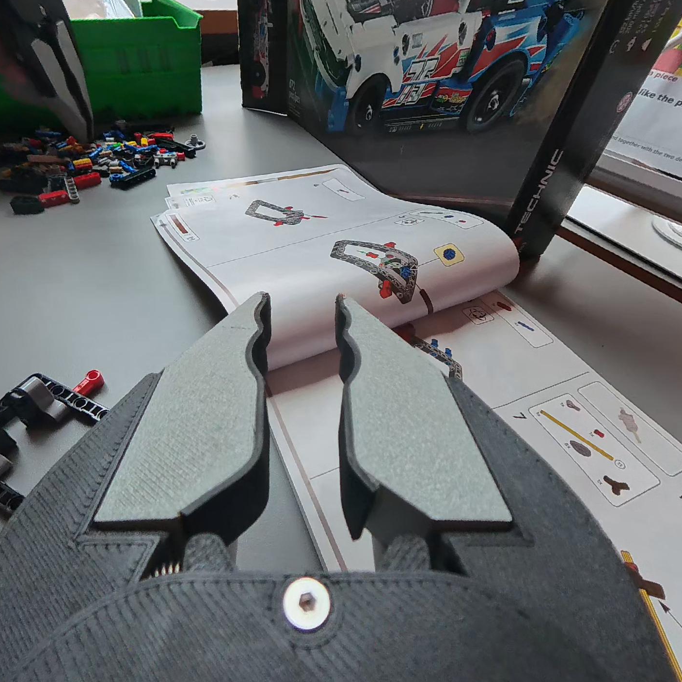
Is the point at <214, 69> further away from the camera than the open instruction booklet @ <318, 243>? yes
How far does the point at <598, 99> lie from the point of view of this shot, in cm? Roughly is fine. 24 centimetres
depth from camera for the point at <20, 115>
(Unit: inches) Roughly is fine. 16 inches
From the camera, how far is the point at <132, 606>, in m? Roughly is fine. 0.05 metres
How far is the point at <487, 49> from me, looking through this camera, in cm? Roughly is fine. 26 centimetres
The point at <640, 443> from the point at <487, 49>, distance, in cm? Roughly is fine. 25 centimetres
